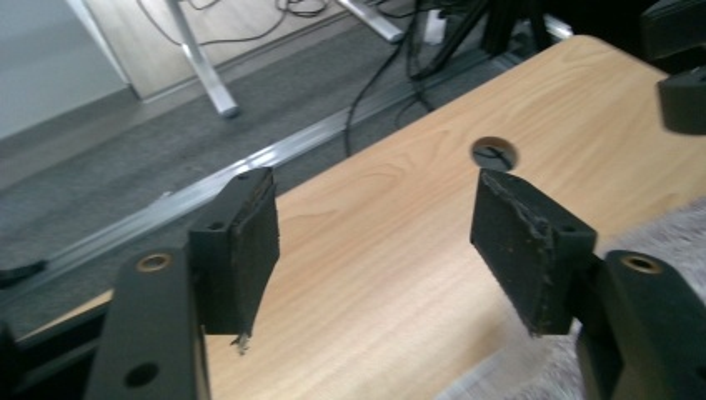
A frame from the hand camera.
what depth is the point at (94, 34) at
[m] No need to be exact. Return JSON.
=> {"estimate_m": 1.18}
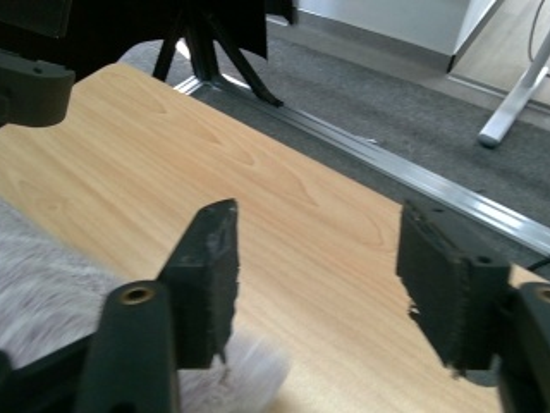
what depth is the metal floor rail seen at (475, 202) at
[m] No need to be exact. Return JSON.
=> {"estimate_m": 1.08}
